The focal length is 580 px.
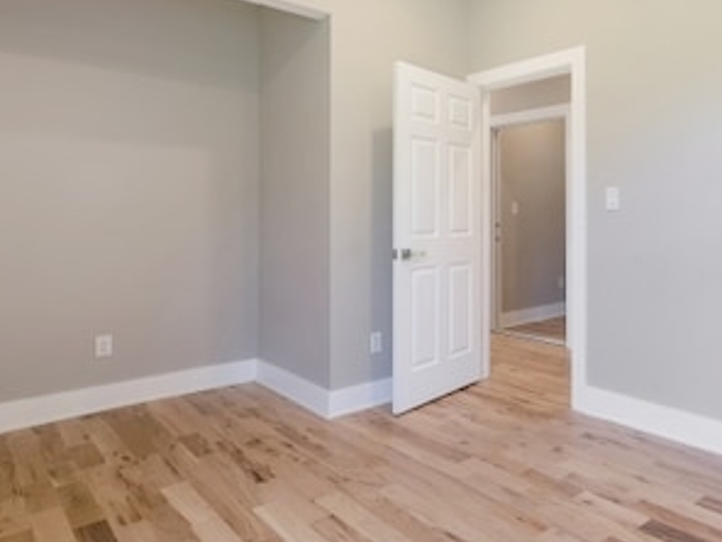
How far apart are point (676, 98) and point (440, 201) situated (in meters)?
1.49

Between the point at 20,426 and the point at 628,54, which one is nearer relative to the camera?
the point at 628,54

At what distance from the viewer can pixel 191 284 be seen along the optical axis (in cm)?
398

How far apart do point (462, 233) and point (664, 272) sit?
133 centimetres

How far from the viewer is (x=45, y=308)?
3597 millimetres

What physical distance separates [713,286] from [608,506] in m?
1.10

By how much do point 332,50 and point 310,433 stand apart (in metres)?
2.07

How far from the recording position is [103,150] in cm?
365

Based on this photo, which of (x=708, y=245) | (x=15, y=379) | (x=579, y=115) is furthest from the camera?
(x=15, y=379)

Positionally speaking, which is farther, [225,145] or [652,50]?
[225,145]

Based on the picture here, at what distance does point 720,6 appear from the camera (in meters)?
2.25

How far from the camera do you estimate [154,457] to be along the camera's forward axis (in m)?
3.05

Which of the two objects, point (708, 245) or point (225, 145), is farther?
point (225, 145)

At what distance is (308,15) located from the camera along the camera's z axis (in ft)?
10.8

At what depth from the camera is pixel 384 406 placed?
3.57 meters

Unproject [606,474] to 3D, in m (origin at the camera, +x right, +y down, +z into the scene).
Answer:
(1.10, 0.88, 2.45)

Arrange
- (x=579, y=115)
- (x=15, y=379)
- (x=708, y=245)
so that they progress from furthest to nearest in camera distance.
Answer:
1. (x=15, y=379)
2. (x=579, y=115)
3. (x=708, y=245)

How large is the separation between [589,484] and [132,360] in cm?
270

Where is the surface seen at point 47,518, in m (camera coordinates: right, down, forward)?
(-1.07, 0.87, 2.57)

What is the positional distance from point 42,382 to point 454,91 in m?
2.78

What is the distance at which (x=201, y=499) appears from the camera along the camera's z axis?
2.60m

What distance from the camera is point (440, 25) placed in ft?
11.9

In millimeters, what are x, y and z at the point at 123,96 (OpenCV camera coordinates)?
(-1301, -1049, 3658)
